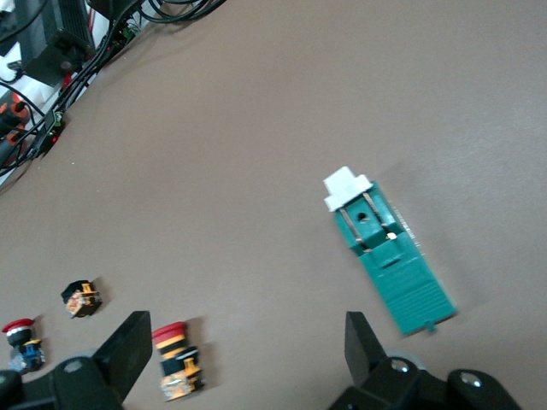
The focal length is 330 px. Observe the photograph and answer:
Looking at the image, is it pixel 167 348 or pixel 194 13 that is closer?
pixel 167 348

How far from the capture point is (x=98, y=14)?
575 mm

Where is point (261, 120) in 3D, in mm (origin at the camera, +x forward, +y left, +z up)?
(376, 17, 100)

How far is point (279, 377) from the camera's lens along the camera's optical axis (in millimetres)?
318

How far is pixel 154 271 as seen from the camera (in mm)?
420

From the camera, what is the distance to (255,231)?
14.07 inches

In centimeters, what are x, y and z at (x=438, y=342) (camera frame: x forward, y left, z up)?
(25.9, -12.8, -10.5)

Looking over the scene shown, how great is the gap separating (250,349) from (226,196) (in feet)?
0.554

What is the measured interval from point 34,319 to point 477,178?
0.646 m

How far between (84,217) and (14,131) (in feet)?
0.949

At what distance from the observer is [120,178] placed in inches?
18.97

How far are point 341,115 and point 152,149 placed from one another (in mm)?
269

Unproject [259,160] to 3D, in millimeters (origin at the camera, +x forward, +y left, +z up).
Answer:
(369, 18, 54)

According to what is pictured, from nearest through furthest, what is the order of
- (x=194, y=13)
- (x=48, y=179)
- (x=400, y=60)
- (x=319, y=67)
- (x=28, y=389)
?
(x=28, y=389)
(x=400, y=60)
(x=319, y=67)
(x=194, y=13)
(x=48, y=179)

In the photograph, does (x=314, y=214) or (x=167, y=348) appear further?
(x=167, y=348)

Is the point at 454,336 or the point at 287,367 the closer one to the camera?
the point at 454,336

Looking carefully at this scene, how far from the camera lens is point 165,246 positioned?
418 mm

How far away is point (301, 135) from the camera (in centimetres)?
34.8

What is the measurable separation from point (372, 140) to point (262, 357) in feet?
0.779

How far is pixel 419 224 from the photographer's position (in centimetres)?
27.9

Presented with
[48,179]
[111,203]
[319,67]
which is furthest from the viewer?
[48,179]

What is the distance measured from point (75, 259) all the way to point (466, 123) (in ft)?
1.775

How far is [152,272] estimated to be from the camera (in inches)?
16.60
